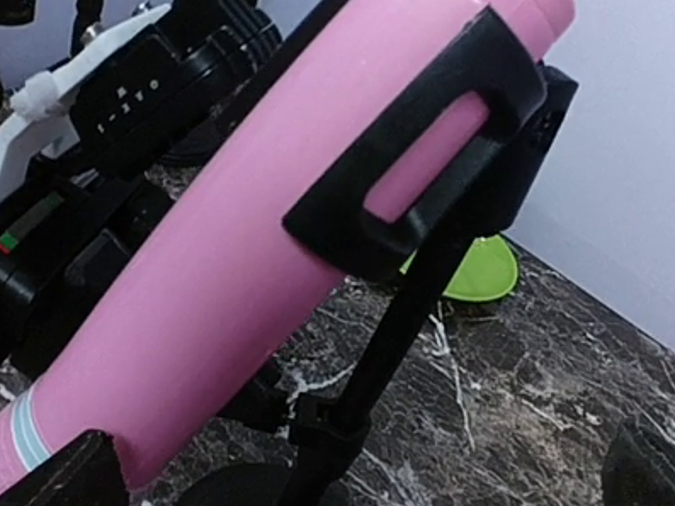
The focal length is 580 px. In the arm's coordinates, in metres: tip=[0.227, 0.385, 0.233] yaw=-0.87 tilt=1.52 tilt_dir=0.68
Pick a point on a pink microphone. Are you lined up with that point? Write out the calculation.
Pink microphone: pixel (218, 284)
Where the gripper would land if lowered vertically: below the image
Offset right in the image ≈ -0.033 m
Offset up in the image ≈ 0.017 m
Image right, in the arm's axes = (cos(yaw), sin(yaw)) = (cos(-0.87), sin(-0.87)) = (0.645, -0.764)
Image up, in the arm's axes = (-sin(yaw), cos(yaw)) = (0.764, 0.645)
Move = offset right · image right + offset up · image up = -0.033 · (0.645, -0.764) + 0.017 · (0.764, 0.645) = (-0.008, 0.036) m
Target = tip + move = (0.227, 0.385) + (-0.008, 0.036) = (0.219, 0.421) m
Distance to move = √((-0.008)² + 0.036²) = 0.037 m
Lined up (within 0.02 m)? 0.037 ≥ 0.02, so no
